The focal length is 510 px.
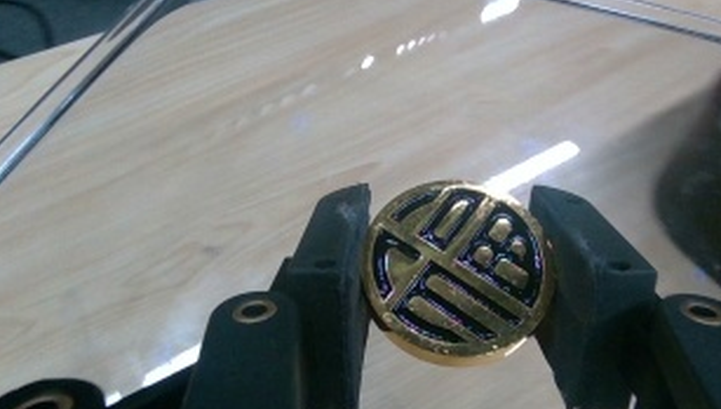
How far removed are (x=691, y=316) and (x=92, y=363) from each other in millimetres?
222

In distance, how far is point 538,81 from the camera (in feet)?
0.998

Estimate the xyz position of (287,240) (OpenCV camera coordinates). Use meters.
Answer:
(-0.034, 0.017, 0.246)

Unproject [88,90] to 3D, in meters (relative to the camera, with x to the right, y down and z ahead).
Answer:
(-0.163, -0.068, 0.321)

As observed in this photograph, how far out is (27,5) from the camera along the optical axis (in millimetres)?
1495

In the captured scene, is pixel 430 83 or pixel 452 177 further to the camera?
pixel 430 83

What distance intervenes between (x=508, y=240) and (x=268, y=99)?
0.801 feet

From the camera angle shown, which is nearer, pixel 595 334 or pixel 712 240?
pixel 595 334

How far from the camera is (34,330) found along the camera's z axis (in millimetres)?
228

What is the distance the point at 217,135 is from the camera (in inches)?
11.48

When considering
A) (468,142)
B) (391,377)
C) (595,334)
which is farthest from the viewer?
(468,142)

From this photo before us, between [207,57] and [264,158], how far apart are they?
3.89 inches

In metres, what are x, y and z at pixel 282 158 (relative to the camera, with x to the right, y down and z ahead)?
(-0.041, -0.024, 0.278)

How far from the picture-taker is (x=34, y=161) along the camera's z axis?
0.945 ft

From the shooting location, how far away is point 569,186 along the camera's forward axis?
256 millimetres

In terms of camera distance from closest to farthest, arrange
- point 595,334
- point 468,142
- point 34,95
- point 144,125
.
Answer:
point 595,334, point 468,142, point 144,125, point 34,95

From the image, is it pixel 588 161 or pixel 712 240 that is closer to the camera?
pixel 712 240

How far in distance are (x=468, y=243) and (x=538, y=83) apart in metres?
0.249

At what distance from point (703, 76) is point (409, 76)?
18.2 cm

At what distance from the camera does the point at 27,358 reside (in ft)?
0.724

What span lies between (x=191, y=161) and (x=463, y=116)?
152mm

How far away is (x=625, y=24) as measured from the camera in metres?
0.333

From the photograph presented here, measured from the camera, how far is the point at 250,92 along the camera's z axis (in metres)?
0.311
